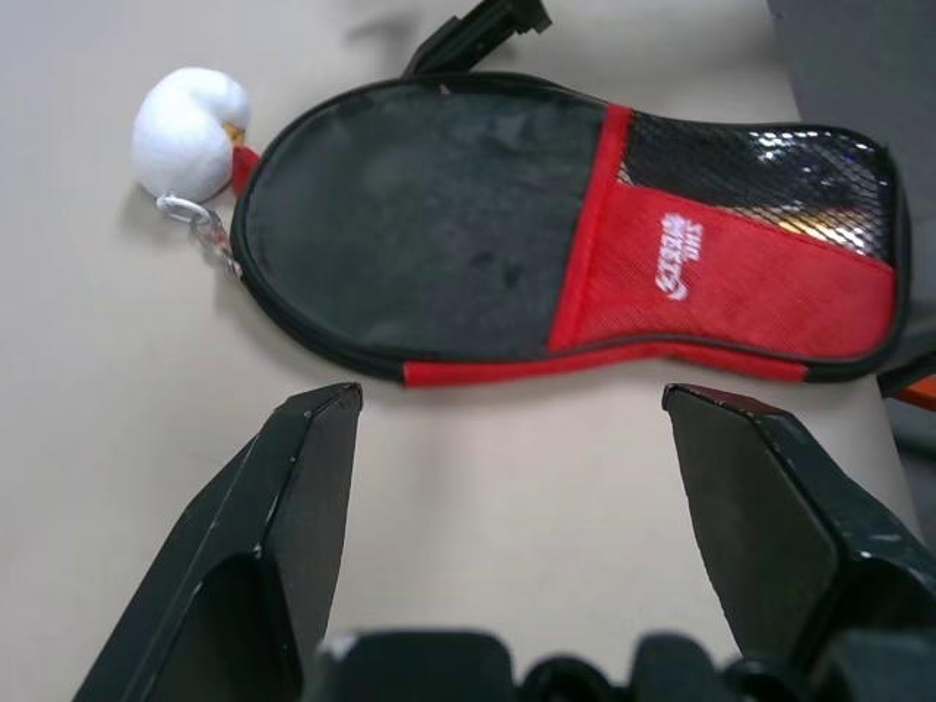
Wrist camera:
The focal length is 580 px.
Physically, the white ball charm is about 2.2 inches in length.
